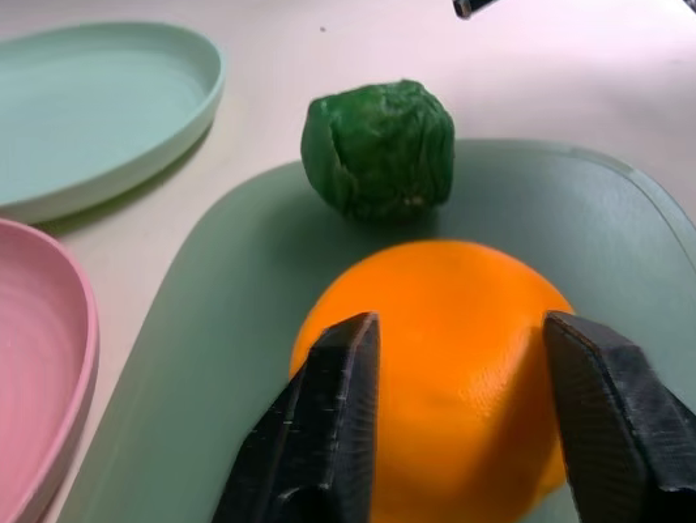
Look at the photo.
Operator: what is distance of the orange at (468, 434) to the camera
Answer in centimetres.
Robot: about 9.4 centimetres
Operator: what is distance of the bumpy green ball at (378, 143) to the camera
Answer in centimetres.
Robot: about 18.4 centimetres
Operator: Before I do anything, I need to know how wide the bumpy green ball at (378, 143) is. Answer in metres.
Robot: about 0.058 metres
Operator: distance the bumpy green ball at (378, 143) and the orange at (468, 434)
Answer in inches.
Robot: about 4.8 inches
